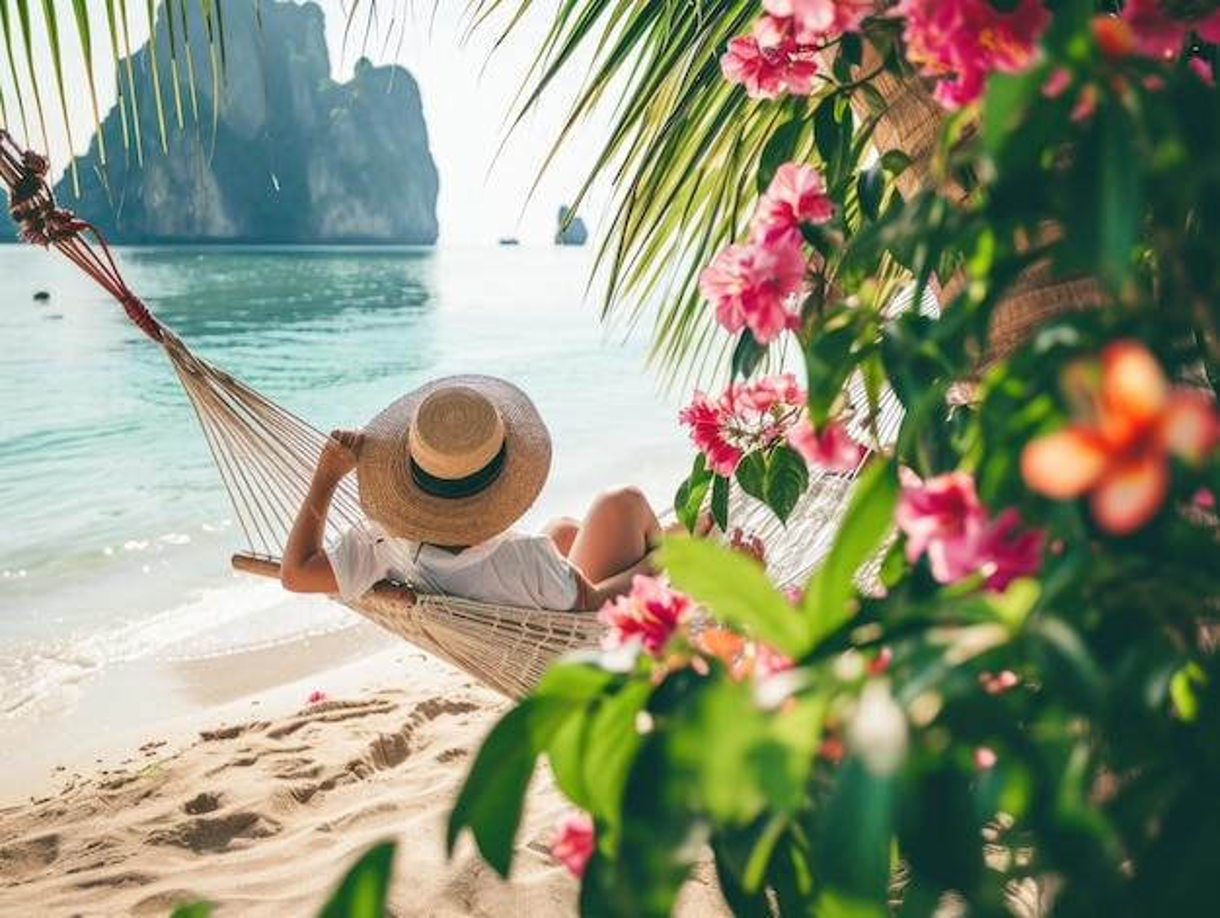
Q: Using depth, how far is the spot at 1217,673 from the straw hat located at 453,460? Measure in feet. A rough figure will do. Return JSON.
A: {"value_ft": 6}
Q: Quick one: depth of the spot at 486,497? Measure in feet. A rough figure will do. Return JSON.
A: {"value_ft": 11}
Q: How far from the camera would you say the spot at 484,780 is? Measure in feet. A rough figure will do. Return JSON.
A: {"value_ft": 5}
